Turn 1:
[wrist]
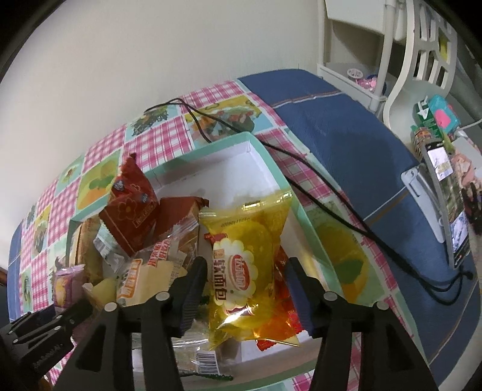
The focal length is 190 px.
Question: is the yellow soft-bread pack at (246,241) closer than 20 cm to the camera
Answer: Yes

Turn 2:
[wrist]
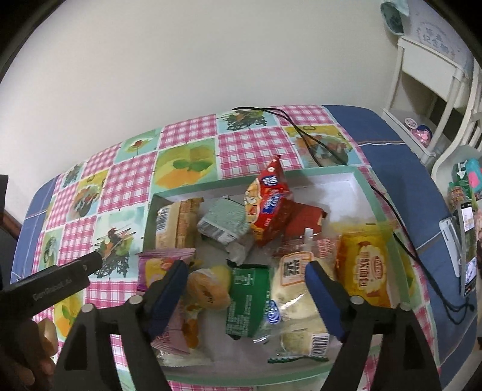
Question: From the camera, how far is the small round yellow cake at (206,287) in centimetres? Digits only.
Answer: 15.7

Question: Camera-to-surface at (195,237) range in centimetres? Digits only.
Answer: 21.0

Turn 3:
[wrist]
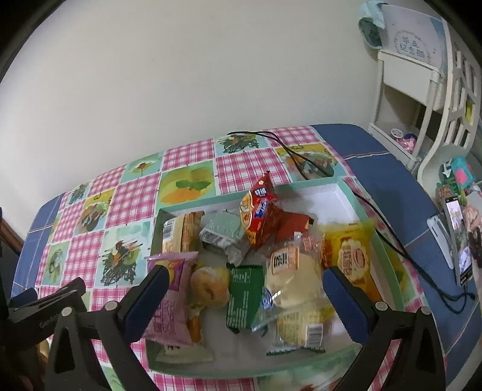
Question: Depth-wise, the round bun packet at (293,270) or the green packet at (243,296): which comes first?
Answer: round bun packet

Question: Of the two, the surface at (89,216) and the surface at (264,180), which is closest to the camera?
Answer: surface at (264,180)

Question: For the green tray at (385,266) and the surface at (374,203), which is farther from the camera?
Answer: surface at (374,203)

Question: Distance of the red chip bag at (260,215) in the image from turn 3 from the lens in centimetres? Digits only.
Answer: 19.1

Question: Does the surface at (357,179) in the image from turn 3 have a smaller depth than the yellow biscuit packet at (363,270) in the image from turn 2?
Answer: No

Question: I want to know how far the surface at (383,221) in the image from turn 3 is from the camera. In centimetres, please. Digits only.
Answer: 23.4

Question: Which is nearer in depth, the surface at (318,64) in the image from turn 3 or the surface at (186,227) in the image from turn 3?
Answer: surface at (186,227) in the image from turn 3

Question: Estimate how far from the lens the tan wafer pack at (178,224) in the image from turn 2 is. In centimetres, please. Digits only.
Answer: 19.6

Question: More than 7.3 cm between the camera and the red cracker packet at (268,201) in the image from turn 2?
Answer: Yes

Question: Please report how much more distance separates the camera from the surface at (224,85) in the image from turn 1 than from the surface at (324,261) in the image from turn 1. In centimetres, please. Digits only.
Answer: 19.0

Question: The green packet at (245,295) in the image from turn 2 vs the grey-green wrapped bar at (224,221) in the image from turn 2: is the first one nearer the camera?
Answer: Yes

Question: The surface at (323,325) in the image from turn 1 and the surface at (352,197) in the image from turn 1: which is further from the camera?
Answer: surface at (352,197) in the image from turn 1

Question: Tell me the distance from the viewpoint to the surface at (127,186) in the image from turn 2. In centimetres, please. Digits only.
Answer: 28.9

